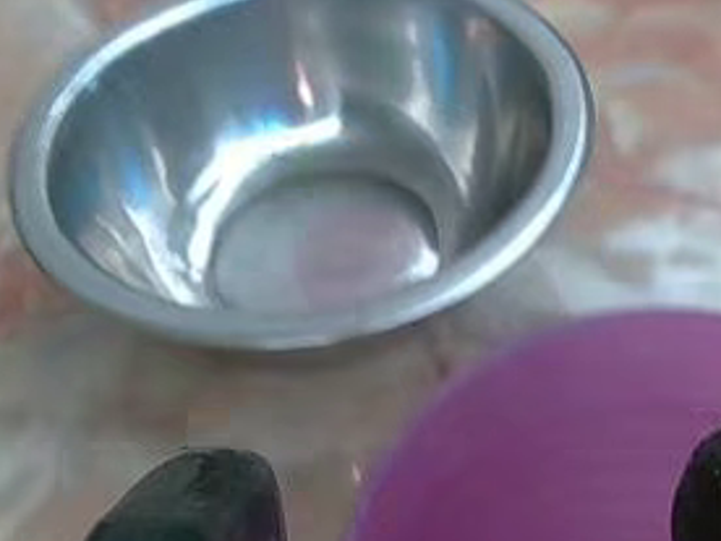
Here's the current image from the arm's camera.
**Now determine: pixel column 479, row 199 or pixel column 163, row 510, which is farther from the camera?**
pixel column 479, row 199

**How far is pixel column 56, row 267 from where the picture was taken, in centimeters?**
21.8 cm

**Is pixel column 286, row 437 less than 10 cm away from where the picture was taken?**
no

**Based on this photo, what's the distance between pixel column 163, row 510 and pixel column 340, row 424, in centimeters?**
15.2 cm

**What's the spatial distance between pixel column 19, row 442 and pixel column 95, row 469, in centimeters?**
2.1 cm

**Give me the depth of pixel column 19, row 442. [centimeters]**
24.0 cm

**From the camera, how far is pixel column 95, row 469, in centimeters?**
23.1 cm

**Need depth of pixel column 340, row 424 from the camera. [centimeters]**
23.0 cm

